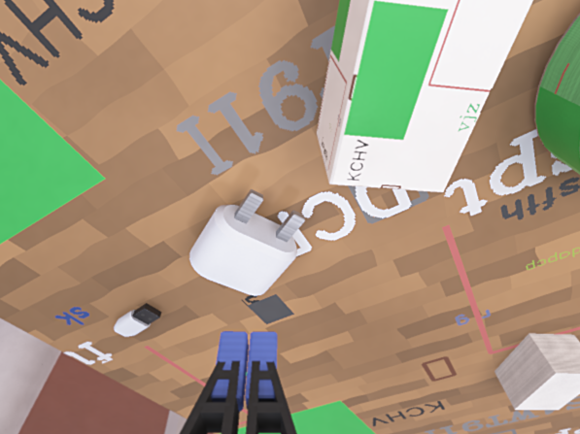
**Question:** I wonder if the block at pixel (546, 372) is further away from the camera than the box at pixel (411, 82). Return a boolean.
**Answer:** True

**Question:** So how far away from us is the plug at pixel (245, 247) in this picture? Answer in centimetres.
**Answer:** 14.9 centimeters

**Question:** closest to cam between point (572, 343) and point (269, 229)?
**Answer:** Point (269, 229)

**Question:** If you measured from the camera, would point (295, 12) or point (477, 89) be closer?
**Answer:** Point (477, 89)

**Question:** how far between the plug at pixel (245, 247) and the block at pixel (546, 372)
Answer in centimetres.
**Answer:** 22.5 centimeters

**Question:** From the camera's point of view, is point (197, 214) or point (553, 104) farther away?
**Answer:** Point (197, 214)

